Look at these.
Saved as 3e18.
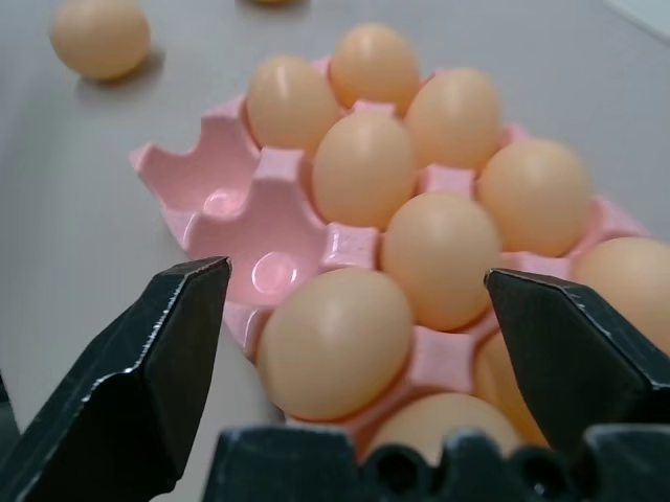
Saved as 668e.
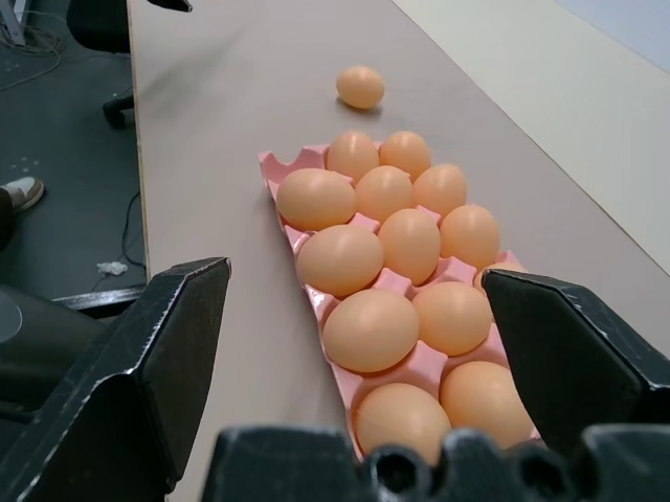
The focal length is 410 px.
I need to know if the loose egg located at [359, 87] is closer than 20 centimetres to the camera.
no
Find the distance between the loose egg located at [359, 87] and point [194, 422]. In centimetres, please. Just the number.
36.7
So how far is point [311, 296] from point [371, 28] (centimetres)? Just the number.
48.0
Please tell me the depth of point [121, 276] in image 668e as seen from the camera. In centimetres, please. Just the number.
113.9
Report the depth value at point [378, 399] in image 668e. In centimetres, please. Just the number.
18.5
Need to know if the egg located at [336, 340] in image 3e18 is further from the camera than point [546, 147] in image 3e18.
no
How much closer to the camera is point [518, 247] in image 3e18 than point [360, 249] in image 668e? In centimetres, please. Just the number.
8.5
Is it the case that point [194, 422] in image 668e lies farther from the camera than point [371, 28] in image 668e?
no
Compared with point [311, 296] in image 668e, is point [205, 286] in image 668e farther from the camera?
no
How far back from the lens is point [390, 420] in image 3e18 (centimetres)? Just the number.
10.6
